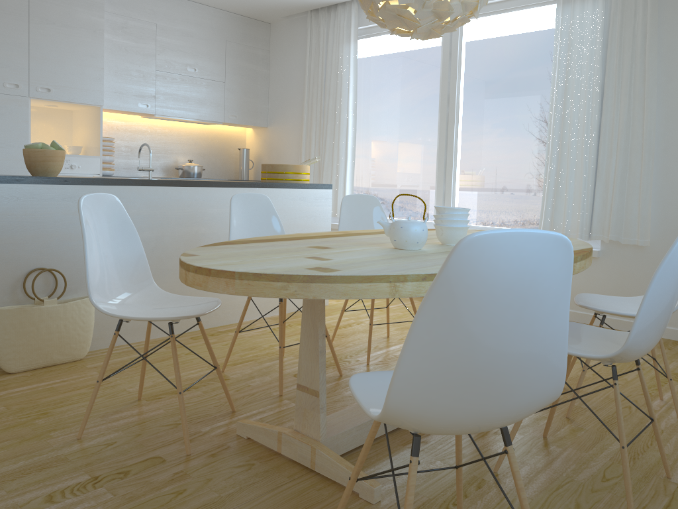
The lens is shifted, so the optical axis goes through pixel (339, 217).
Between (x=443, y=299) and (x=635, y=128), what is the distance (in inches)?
136

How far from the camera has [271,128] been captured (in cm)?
658

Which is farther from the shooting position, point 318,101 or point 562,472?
point 318,101

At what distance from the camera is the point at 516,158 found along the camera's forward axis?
471 centimetres

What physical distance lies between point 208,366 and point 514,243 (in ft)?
7.48

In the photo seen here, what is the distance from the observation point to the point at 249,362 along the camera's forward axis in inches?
122

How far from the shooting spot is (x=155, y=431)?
2245mm

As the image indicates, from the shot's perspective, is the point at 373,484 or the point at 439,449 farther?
the point at 439,449

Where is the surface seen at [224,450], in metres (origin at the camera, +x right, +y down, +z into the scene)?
(-0.41, 0.84, 2.11)

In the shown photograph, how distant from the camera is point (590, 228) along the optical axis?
13.6 ft

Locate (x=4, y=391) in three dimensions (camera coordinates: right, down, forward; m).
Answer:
(-1.48, 0.77, 2.60)

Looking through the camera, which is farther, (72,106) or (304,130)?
(304,130)

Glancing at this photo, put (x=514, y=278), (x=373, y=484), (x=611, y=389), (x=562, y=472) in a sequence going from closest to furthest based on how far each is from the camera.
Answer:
(x=514, y=278) < (x=373, y=484) < (x=562, y=472) < (x=611, y=389)

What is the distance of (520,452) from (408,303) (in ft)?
8.53

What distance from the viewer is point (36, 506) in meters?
1.71

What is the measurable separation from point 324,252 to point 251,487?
790 mm

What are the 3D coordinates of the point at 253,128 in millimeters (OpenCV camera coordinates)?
(-994, -1026, 6796)

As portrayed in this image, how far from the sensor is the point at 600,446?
224 centimetres

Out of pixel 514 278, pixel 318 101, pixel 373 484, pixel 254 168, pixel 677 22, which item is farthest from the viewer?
pixel 254 168

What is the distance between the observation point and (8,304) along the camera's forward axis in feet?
9.51

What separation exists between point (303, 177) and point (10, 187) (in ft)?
6.78

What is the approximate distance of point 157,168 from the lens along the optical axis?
6.08 m

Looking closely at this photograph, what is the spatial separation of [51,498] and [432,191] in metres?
4.04
